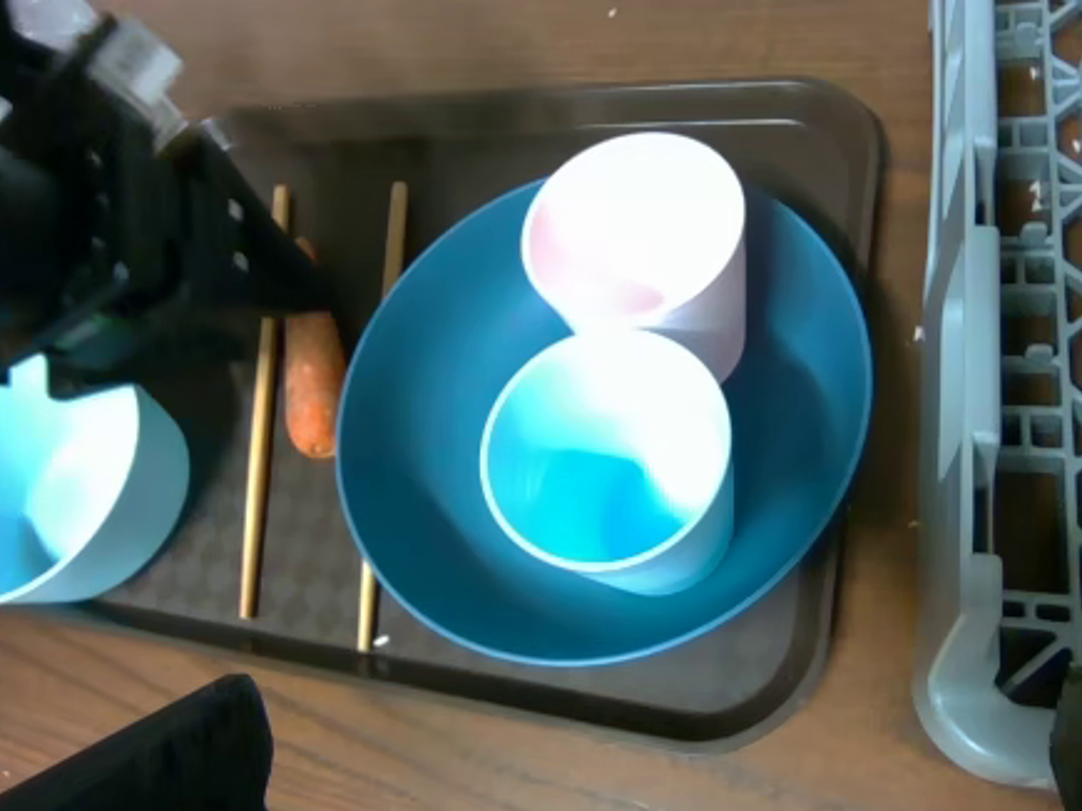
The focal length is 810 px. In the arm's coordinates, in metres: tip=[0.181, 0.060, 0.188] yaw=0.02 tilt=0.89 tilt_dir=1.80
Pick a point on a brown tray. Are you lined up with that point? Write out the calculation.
Brown tray: at (695, 697)
Going straight down, the gripper lands at: (791, 792)
Offset right in the image ≈ -0.031 m
Offset up in the image ≈ 0.032 m
Image right, in the arm's axes = (cos(yaw), sin(yaw)) = (cos(0.02), sin(0.02)) = (1.000, 0.020)
Image up, in the arm's axes = (-sin(yaw), cos(yaw)) = (-0.020, 1.000)
Move = offset right × image right + offset up × image up = -0.031 × (1.000, 0.020) + 0.032 × (-0.020, 1.000) = (-0.032, 0.031) m
New position = tip + move = (0.181, 0.060) + (-0.032, 0.031) = (0.149, 0.091) m
Distance to move = √((-0.032)² + 0.031²) = 0.045 m
Lined up (within 0.02 m)? 0.045 ≥ 0.02, so no
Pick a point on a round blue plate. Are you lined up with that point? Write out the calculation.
Round blue plate: at (463, 322)
Going straight down, the gripper lands at: (791, 792)
Offset right in the image ≈ -0.123 m
Offset up in the image ≈ 0.185 m
Image right, in the arm's axes = (cos(yaw), sin(yaw)) = (cos(0.02), sin(0.02)) = (1.000, 0.020)
Image up, in the arm's axes = (-sin(yaw), cos(yaw)) = (-0.020, 1.000)
Move = offset right × image right + offset up × image up = -0.123 × (1.000, 0.020) + 0.185 × (-0.020, 1.000) = (-0.127, 0.183) m
New position = tip + move = (0.181, 0.060) + (-0.127, 0.183) = (0.054, 0.243) m
Distance to move = √((-0.127)² + 0.183²) = 0.223 m
Lined up (within 0.02 m)? 0.223 ≥ 0.02, so no
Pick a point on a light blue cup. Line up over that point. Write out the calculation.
Light blue cup: at (55, 476)
Going straight down, the gripper lands at: (791, 792)
Offset right in the image ≈ -0.348 m
Offset up in the image ≈ 0.143 m
Image right, in the arm's axes = (cos(yaw), sin(yaw)) = (cos(0.02), sin(0.02)) = (1.000, 0.020)
Image up, in the arm's axes = (-sin(yaw), cos(yaw)) = (-0.020, 1.000)
Move = offset right × image right + offset up × image up = -0.348 × (1.000, 0.020) + 0.143 × (-0.020, 1.000) = (-0.351, 0.136) m
New position = tip + move = (0.181, 0.060) + (-0.351, 0.136) = (-0.170, 0.196) m
Distance to move = √((-0.351)² + 0.136²) = 0.376 m
Lined up before moving (within 0.02 m)? 0.376 ≥ 0.02, so no
